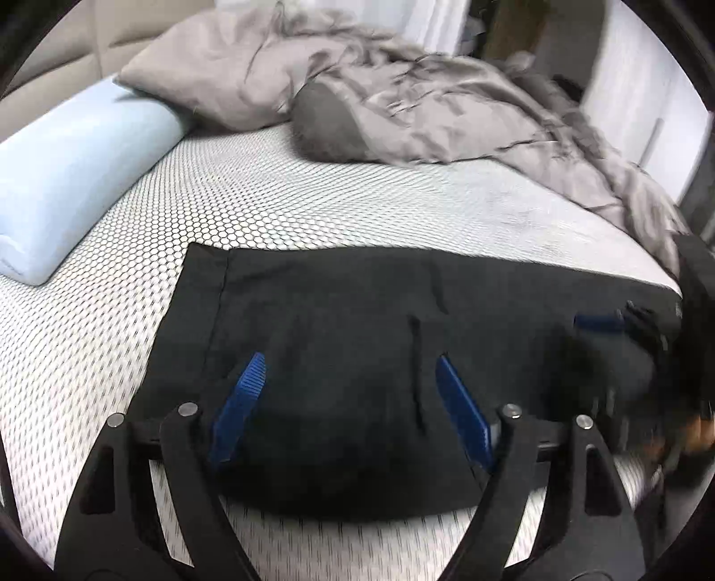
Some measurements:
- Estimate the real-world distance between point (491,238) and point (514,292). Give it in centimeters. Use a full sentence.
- A string stretched from point (491,238) to point (514,292) would measure 11.2 cm.
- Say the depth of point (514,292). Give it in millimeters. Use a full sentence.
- Point (514,292) lies at roughly 265 mm from the camera.
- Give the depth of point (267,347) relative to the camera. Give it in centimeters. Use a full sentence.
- The camera sees point (267,347) at a depth of 18.3 cm.
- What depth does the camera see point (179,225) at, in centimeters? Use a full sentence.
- The camera sees point (179,225) at a depth of 25.0 cm.
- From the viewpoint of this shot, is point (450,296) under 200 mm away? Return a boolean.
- false
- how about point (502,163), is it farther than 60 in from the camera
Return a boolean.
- false
